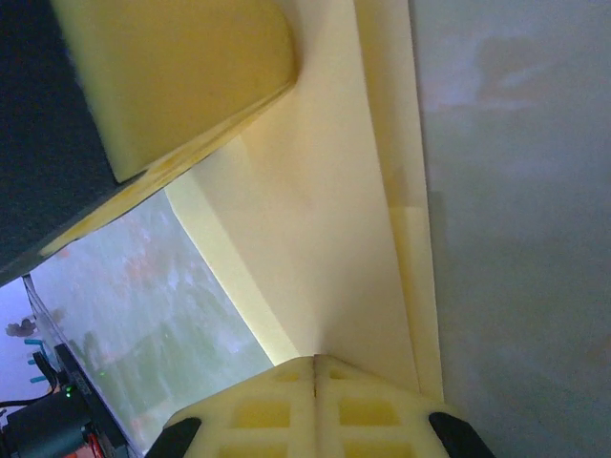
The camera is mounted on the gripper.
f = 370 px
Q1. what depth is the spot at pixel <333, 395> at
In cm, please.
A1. 7.1 centimeters from the camera.

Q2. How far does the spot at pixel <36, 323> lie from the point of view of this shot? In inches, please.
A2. The depth is 23.7 inches.

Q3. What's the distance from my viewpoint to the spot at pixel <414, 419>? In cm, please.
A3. Roughly 6.2 centimeters.

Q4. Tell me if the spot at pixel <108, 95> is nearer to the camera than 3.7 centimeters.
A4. No.

